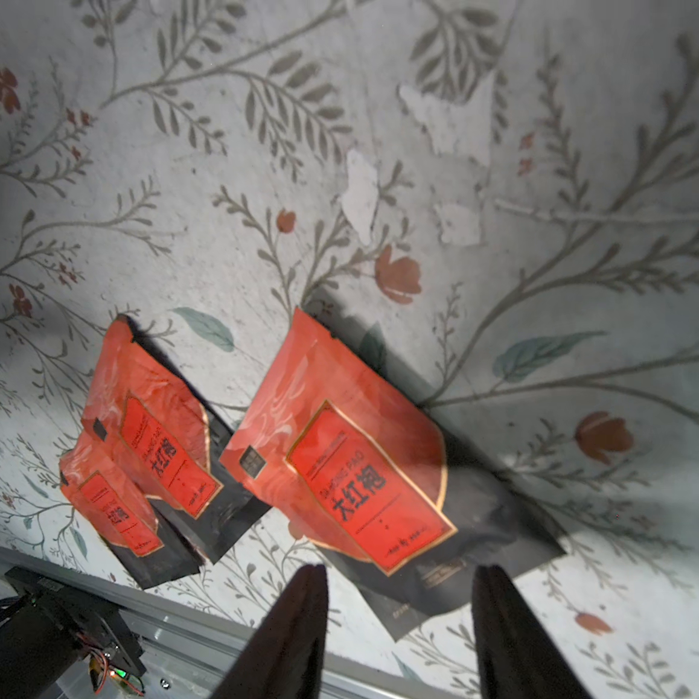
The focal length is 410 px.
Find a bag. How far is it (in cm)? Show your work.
Position in the image: (101, 494)
Opposite edges: (66, 453), (175, 579)
Size in the image = sqrt((175 - 66)^2 + (579 - 453)^2) = 167 px
True size ≈ 8.7 cm
Depth = focal length * true size / size in the image = 410 * 8.7 / 167 = 21.4 cm
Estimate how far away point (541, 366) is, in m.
0.091
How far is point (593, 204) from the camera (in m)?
0.074
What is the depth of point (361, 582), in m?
0.146
